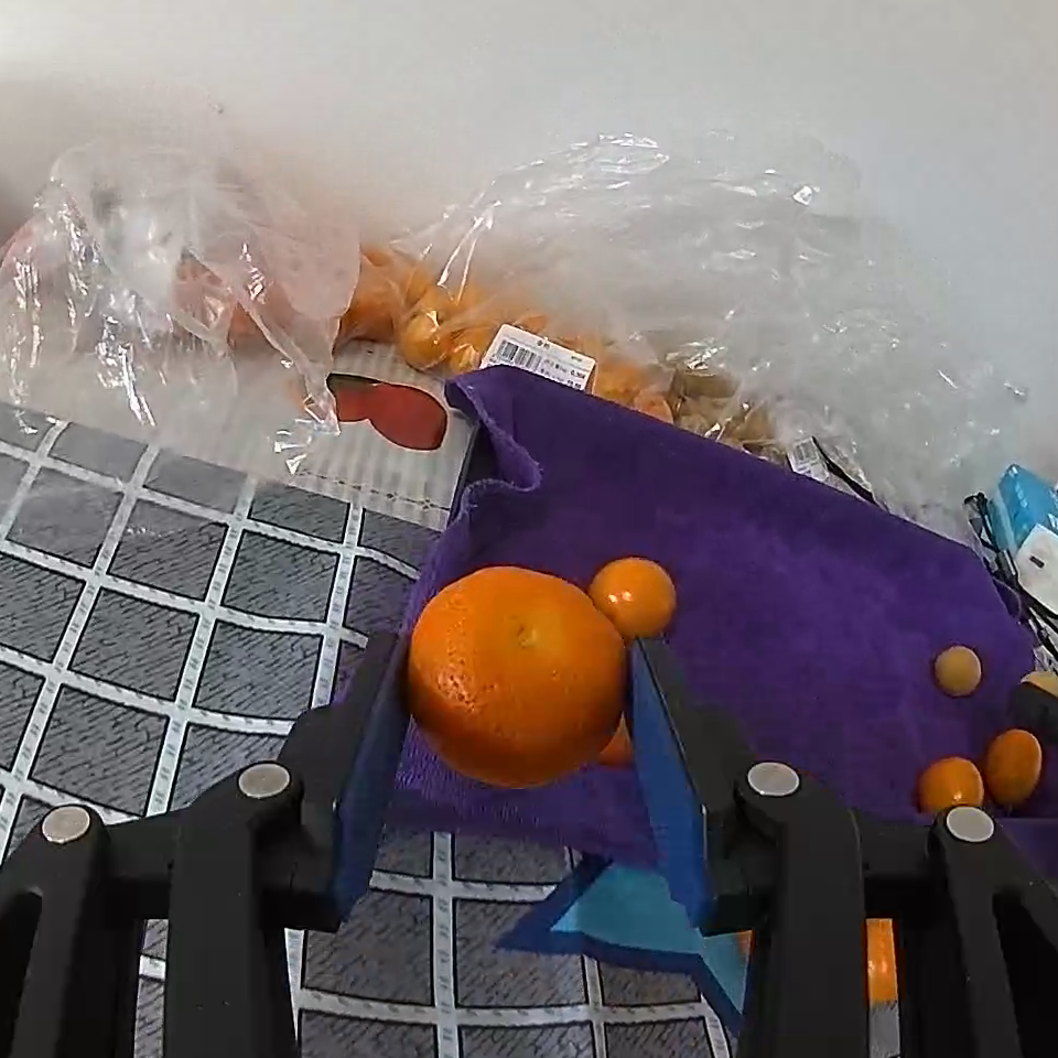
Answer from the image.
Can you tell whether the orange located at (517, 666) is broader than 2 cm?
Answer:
yes
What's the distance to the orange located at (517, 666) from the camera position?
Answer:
10.3 cm
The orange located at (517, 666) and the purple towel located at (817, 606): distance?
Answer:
26.6 cm
